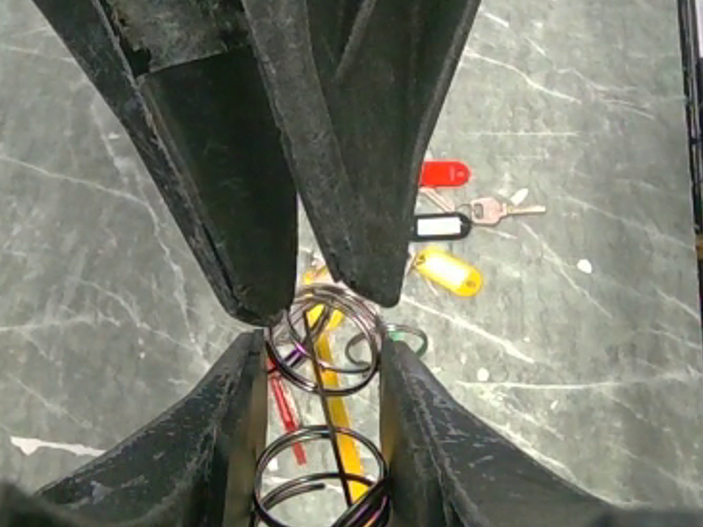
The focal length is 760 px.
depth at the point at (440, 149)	58 cm
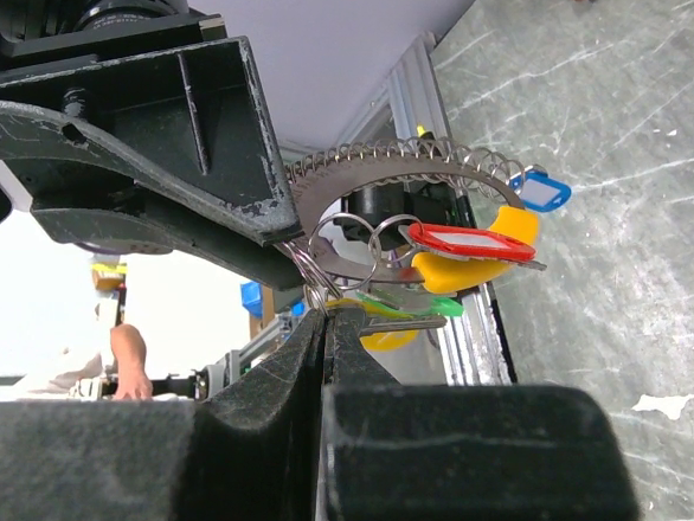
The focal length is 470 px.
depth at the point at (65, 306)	266 cm
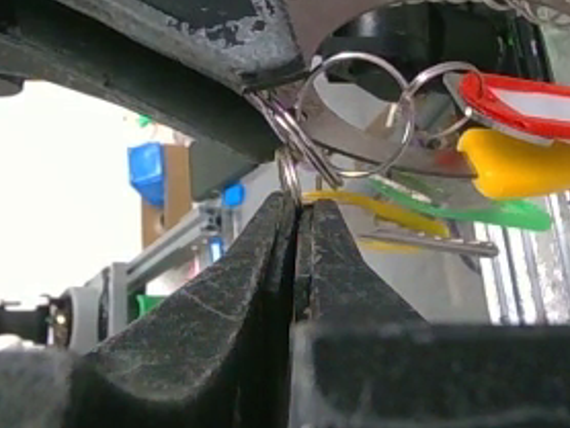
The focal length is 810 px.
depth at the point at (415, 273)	66 cm
